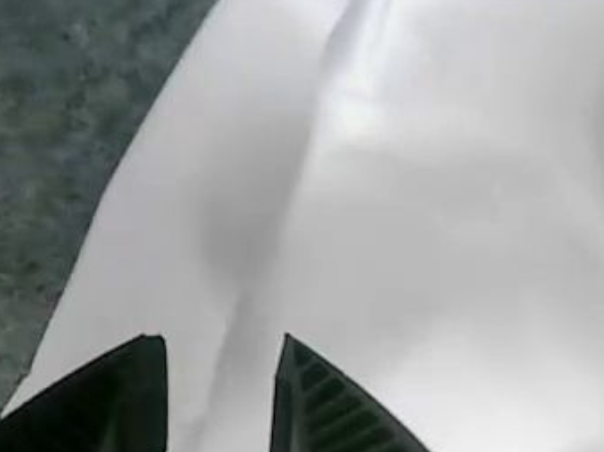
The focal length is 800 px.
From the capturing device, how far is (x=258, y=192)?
0.139 meters

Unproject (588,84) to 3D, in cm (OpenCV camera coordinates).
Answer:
(4.8, -2.4, 14.1)

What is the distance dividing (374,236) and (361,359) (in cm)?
2.4

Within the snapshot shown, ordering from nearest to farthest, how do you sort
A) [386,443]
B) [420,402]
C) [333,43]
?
[386,443], [333,43], [420,402]

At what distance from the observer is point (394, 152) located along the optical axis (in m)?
0.139

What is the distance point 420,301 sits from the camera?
0.152 m

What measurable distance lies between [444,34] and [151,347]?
70mm

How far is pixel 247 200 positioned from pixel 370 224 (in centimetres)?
2.2

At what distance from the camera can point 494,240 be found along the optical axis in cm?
15.1

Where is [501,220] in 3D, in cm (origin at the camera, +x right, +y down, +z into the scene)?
(3.6, -0.1, 15.0)

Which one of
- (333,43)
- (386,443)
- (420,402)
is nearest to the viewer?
(386,443)

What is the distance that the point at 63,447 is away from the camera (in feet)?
0.327

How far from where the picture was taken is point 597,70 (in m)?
0.140

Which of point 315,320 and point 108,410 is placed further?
point 315,320

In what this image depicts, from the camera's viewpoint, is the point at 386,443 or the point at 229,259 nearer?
the point at 386,443

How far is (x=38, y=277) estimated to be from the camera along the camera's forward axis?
0.148 metres

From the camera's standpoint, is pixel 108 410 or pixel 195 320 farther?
pixel 195 320

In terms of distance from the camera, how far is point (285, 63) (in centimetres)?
13.5

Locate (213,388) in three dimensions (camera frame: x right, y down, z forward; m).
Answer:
(-0.017, 0.031, 0.152)

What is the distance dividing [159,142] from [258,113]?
0.71 inches

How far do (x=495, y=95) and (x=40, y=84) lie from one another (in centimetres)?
7.7

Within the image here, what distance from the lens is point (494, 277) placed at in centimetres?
15.4

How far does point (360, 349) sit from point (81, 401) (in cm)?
5.8
